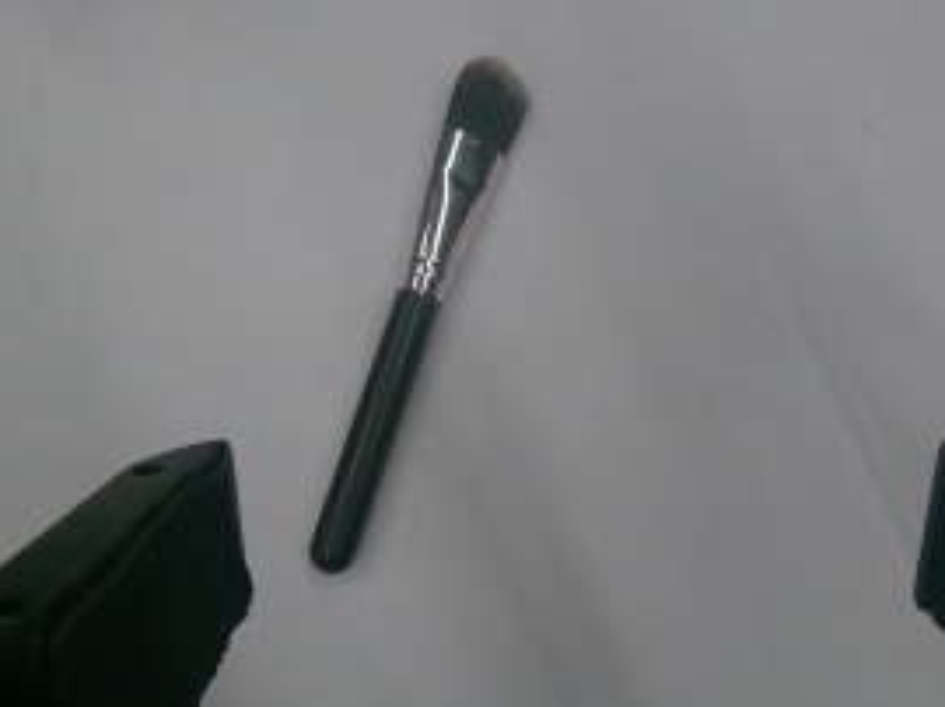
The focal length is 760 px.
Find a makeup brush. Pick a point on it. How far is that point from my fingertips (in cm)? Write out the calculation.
Where the fingertips would meet: at (570, 464), depth ≈ 11.2 cm
Makeup brush: at (488, 103), depth ≈ 20.4 cm
Forward = object depth − fingertip depth = 20.4 − 11.2 = 9.2 cm
Right of the fingertips ≈ -1.5 cm
Down from the fingertips ≈ -9.2 cm
Total distance = √(forward² + right² + down²) = √(9.2² + (-1.5)² + (-9.2)²) = 13.1 cm
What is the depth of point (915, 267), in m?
0.213
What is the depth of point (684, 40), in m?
0.218
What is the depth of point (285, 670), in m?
0.196
